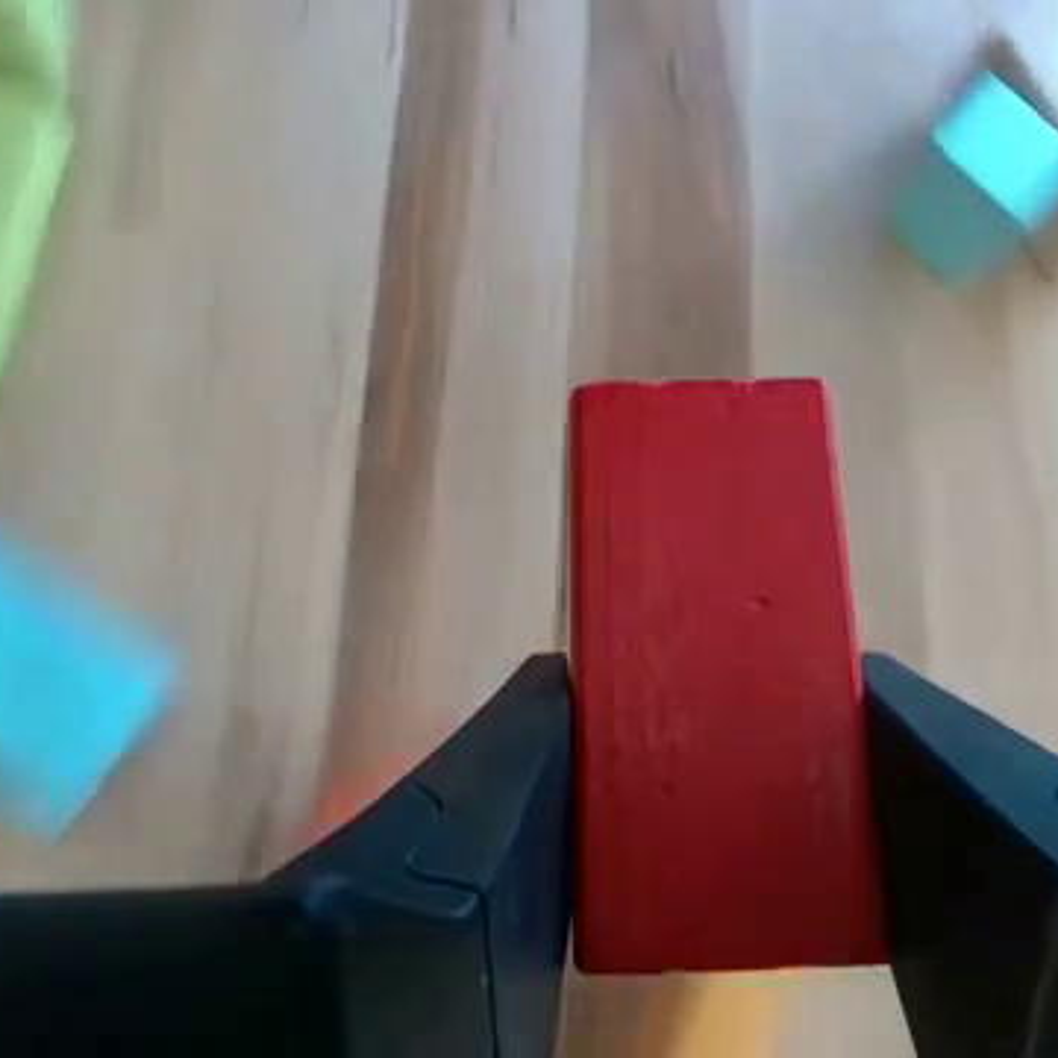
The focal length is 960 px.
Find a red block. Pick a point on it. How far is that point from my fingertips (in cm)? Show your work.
Where the fingertips would meet: at (724, 695), depth ≈ 10.9 cm
Red block: at (721, 750), depth ≈ 8.9 cm
Ahead = object depth − fingertip depth = 8.9 − 10.9 = -2.0 cm
Right of the fingertips ≈ -0.2 cm
Down from the fingertips ≈ 0.2 cm
Total distance = √(ahead² + right² + down²) = √((-2.0)² + (-0.2)² + 0.2²) = 2.0 cm
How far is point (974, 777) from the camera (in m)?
0.074
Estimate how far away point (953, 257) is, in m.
0.236
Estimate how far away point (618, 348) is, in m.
0.216
